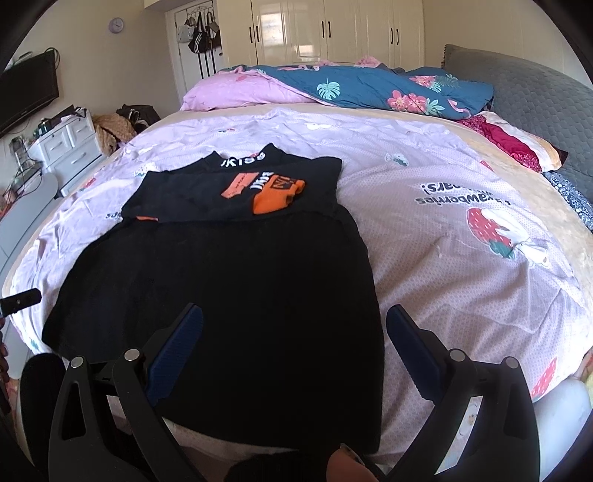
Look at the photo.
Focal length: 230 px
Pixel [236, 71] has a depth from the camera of 110 centimeters.
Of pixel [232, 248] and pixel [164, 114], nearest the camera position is pixel [232, 248].
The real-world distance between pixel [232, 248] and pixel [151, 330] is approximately 13 centimeters.
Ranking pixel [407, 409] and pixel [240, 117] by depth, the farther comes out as pixel [240, 117].
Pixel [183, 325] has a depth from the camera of 9 centimeters.
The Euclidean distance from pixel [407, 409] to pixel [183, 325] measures 16 centimeters.
